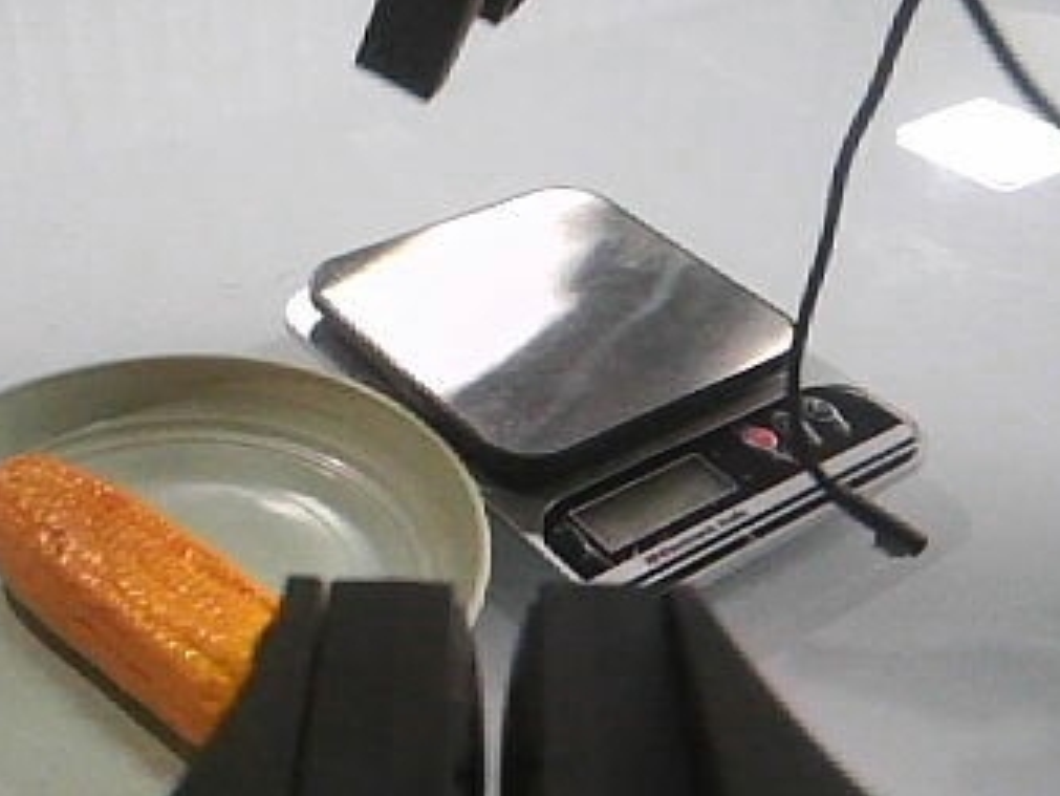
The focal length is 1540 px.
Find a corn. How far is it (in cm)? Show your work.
Pixel: (133, 589)
Edge pixels: (67, 640), (166, 518)
Span in pixels = √((166 - 67)² + (640 - 518)²) = 157 px
True span ≈ 4.2 cm
Depth = focal length · true span / span in pixels = 1540 · 4.2 / 157 = 41.2 cm
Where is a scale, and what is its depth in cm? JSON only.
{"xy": [596, 369], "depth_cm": 51.9}
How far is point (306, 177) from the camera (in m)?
0.710
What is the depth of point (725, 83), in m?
0.811
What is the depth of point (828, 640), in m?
0.472
